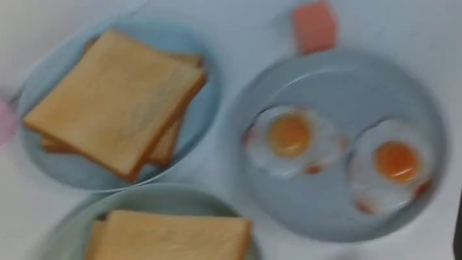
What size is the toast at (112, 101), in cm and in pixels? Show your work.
True span ≈ 11.6 cm
Edges: (77, 152), (151, 49)
Apparent span = √((151 - 77)² + (152 - 49)²) = 127 px
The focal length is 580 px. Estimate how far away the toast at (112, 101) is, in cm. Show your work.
Distance = focal length · true span / apparent span = 580 · 11.6 / 127 = 53.0 cm
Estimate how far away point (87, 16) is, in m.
0.591
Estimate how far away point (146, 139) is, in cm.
49.7
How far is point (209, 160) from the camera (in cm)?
52.3
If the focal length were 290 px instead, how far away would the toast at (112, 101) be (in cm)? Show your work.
Distance = focal length · true span / apparent span = 290 · 11.6 / 127 = 26.5 cm
